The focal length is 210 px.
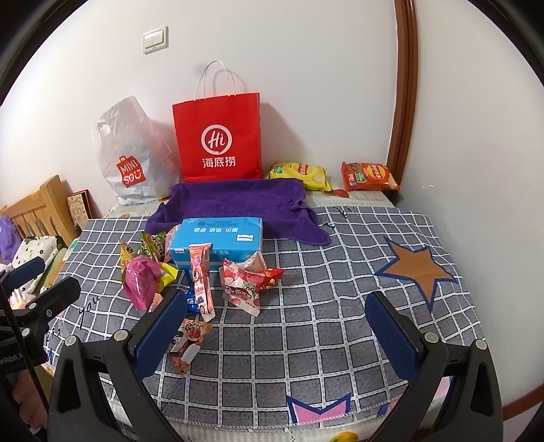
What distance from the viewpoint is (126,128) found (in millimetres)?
390

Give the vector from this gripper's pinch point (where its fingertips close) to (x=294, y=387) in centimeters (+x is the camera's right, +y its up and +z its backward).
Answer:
(2.2, -15.3, -7.3)

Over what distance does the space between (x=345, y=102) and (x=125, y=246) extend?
0.702 meters

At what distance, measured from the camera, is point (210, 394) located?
0.189m

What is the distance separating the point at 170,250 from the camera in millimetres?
319

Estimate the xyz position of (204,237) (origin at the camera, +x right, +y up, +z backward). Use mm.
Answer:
(-120, -11, -335)

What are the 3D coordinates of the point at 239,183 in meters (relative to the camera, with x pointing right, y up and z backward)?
(-0.102, 0.131, -0.564)

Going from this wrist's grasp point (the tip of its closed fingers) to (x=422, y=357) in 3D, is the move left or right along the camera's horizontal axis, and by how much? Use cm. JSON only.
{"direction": "right", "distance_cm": 5.3}

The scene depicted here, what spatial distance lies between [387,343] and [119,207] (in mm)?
740

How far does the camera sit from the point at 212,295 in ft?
1.024

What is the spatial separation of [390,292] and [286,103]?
0.571 m

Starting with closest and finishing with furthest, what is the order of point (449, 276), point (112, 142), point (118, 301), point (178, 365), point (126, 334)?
point (126, 334), point (178, 365), point (118, 301), point (449, 276), point (112, 142)

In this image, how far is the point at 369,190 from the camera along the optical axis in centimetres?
61.4

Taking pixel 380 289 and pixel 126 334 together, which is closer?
pixel 126 334

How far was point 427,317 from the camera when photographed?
0.840 ft

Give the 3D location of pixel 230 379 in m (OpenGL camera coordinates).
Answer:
(-0.057, -0.185, -0.208)

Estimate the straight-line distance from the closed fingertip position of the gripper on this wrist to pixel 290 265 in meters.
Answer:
0.240

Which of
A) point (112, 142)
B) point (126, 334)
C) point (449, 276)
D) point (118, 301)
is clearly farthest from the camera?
point (112, 142)

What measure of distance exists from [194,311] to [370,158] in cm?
71.3

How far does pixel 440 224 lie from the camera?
1.528 ft

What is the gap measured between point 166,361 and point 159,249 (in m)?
0.222

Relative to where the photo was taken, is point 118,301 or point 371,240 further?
point 371,240

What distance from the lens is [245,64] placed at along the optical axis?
1.512ft

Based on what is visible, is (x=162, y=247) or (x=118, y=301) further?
(x=162, y=247)

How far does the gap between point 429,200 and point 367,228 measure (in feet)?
0.923

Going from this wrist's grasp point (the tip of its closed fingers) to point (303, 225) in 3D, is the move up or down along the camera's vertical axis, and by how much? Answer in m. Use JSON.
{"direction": "up", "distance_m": 0.046}

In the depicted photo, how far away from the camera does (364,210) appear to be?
494 mm
